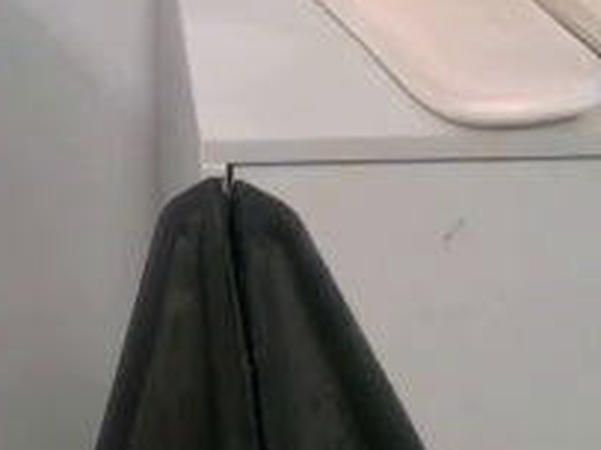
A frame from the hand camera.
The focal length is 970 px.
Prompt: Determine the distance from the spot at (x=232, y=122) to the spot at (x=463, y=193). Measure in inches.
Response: ~3.3 inches

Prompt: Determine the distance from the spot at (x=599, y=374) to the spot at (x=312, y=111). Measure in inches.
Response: ~6.9 inches

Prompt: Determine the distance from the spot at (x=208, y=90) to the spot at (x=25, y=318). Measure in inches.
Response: ~15.6 inches

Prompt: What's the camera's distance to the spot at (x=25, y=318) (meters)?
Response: ~0.678 meters

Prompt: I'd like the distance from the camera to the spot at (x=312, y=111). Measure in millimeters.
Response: ~331 millimeters

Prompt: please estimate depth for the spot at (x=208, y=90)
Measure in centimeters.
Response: ~33.7 centimeters

